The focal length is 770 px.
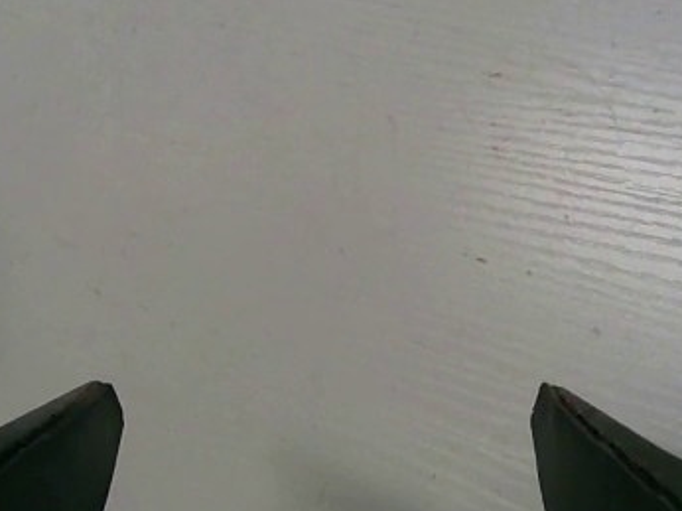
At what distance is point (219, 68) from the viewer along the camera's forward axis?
0.880ft

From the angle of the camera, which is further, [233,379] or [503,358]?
[233,379]

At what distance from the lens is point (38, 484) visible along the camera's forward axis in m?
0.111

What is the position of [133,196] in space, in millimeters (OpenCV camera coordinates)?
(-74, -21, 280)

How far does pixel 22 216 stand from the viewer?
307mm

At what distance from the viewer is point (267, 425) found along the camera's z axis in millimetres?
239

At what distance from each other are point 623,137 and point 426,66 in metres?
0.062

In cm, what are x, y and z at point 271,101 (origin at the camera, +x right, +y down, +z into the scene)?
(-2.3, -4.9, 25.6)

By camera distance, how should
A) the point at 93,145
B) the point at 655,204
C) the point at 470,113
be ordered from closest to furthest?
the point at 655,204, the point at 470,113, the point at 93,145

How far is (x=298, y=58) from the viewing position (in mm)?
253

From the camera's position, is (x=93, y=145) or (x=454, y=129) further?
(x=93, y=145)

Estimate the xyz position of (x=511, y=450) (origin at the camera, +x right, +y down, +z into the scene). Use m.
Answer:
(0.045, 0.052, 0.201)

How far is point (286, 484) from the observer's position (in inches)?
9.15

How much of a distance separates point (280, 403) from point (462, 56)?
11.6cm

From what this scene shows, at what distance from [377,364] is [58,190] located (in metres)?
0.151

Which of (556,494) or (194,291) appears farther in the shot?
(194,291)

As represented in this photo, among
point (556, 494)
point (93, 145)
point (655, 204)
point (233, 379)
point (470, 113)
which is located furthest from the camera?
point (93, 145)

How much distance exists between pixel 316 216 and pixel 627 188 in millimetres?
92

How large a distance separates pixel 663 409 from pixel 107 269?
7.57 inches

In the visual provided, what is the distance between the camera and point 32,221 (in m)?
0.304

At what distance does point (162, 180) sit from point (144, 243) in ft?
0.075

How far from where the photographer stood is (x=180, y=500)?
25.1 cm

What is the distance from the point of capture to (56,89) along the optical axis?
0.307 metres
